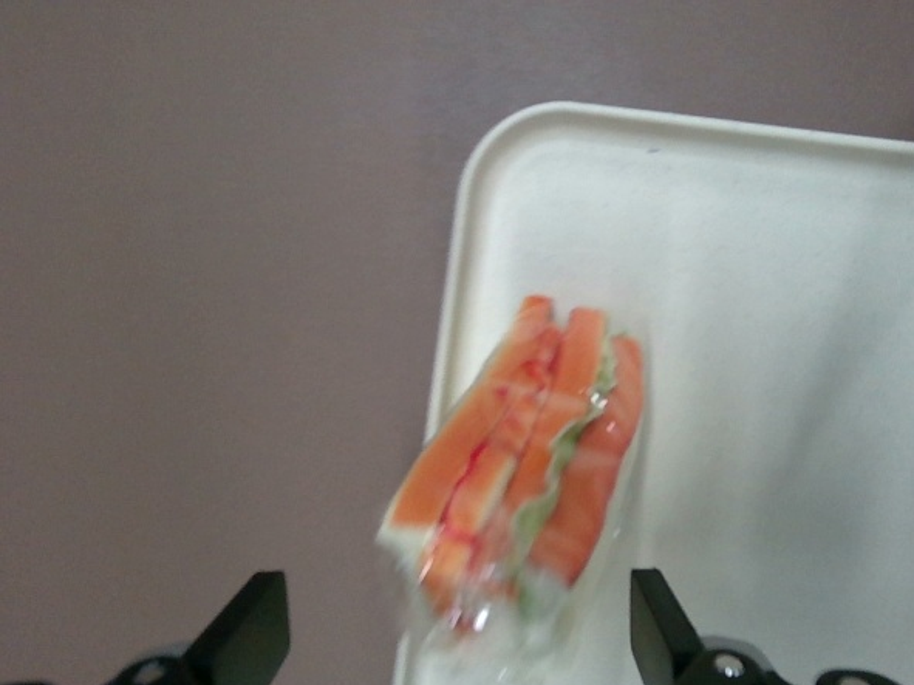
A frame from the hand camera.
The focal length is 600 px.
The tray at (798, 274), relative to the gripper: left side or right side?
Right.
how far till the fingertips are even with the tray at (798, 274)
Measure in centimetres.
Around 5.4 cm.
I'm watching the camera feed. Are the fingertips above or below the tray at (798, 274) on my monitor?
Below.
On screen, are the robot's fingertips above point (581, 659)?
Yes.
